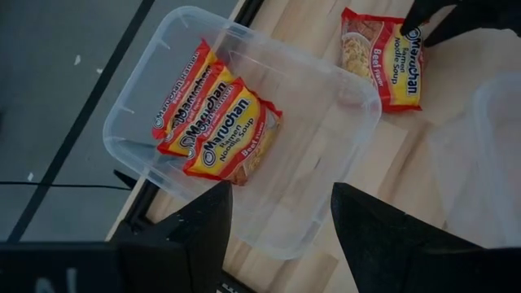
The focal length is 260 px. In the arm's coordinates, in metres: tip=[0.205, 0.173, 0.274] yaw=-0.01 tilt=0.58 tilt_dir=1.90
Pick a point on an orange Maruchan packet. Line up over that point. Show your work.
Orange Maruchan packet: at (383, 54)
Spot straight below the gripper: (311, 199)
Error right in the image ≈ 0.106 m
Error up in the image ≈ 0.199 m
Image right, in the arm's axes = (cos(yaw), sin(yaw)) = (cos(-0.01), sin(-0.01)) = (1.000, -0.010)
Image up, in the arm's axes = (-sin(yaw), cos(yaw)) = (0.010, 1.000)
Move = error right · image right + error up · image up = 0.106 · (1.000, -0.010) + 0.199 · (0.010, 1.000) = (0.108, 0.198) m
Goal = tip + move = (0.205, 0.173) + (0.108, 0.198) = (0.313, 0.371) m
Length of the move = √(0.108² + 0.198²) = 0.226 m
Lined up before moving (within 0.02 m)? 0.226 ≥ 0.02, so no
